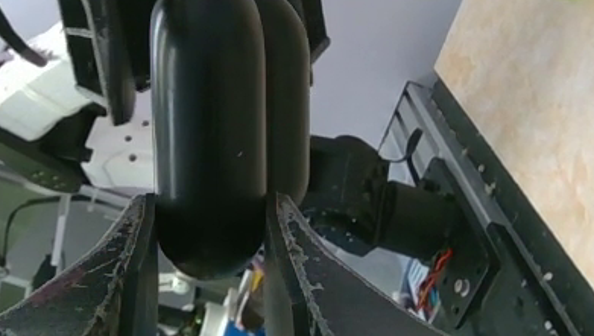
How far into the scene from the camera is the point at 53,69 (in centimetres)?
44.3

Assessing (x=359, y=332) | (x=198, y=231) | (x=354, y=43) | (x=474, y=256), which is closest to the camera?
(x=359, y=332)

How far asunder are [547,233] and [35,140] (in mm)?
409

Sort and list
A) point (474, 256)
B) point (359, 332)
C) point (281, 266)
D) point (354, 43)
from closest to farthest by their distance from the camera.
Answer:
point (359, 332)
point (281, 266)
point (474, 256)
point (354, 43)

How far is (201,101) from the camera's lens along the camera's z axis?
0.13m

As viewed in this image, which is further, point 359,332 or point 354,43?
point 354,43

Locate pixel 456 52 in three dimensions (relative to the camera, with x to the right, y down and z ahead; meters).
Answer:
(0.176, -0.130, 0.745)

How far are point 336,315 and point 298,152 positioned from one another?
0.07 metres

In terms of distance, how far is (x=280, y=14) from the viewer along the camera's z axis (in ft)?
0.48

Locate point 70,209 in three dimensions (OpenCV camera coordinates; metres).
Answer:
(-0.316, 0.057, 0.897)

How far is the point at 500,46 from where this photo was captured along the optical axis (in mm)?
634

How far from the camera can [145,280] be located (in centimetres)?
10.1

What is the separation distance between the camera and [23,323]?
7.6 cm

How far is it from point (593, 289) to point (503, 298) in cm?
9.1

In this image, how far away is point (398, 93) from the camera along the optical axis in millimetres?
889

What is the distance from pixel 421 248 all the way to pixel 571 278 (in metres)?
0.17

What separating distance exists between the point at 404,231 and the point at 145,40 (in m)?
0.39

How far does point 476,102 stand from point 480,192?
103mm

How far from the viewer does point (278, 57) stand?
0.481 ft

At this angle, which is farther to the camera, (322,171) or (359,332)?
(322,171)

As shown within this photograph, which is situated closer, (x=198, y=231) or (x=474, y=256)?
(x=198, y=231)

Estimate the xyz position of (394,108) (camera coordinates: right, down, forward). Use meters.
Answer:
(0.129, -0.081, 0.900)

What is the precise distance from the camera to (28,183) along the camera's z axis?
0.92 meters
